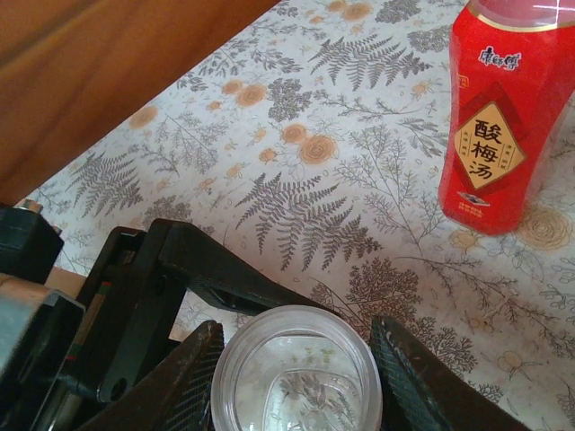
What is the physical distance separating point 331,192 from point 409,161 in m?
0.08

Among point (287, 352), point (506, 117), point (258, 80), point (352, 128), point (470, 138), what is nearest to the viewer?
point (287, 352)

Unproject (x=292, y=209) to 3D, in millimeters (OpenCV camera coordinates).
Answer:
(3, -9, 346)

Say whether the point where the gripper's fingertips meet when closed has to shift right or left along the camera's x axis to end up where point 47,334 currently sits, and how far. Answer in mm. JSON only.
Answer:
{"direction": "left", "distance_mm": 68}

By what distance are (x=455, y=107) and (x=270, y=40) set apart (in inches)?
15.59

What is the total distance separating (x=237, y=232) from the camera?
35.3 cm

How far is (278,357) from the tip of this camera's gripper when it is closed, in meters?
0.008

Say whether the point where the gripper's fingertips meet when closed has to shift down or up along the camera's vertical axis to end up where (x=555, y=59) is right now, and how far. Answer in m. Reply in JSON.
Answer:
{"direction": "up", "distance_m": 0.098}

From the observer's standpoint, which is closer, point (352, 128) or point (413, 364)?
point (413, 364)

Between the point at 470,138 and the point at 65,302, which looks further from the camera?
the point at 470,138

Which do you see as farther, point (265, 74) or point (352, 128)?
point (265, 74)

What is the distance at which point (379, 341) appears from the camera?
0.282 ft

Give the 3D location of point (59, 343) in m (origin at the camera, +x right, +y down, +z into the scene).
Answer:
(-0.069, 0.038, 0.105)

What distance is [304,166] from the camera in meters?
0.37

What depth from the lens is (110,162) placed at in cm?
48.3

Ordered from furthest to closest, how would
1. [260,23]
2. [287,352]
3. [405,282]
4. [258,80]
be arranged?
1. [260,23]
2. [258,80]
3. [405,282]
4. [287,352]

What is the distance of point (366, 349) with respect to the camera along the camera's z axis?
0.09 meters

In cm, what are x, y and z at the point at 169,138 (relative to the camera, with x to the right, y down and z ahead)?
(-16.1, -10.8, 47.1)

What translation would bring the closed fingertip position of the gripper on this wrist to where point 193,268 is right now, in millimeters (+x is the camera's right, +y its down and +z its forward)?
(-40, -13, 43)

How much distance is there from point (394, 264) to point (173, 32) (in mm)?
519

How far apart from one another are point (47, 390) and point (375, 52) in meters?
0.45

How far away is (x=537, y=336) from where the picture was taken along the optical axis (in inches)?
9.10

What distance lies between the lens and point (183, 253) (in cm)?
14.0

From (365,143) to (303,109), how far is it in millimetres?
98

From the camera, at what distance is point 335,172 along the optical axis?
354mm

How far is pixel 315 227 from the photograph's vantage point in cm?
32.8

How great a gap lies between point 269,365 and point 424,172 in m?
0.28
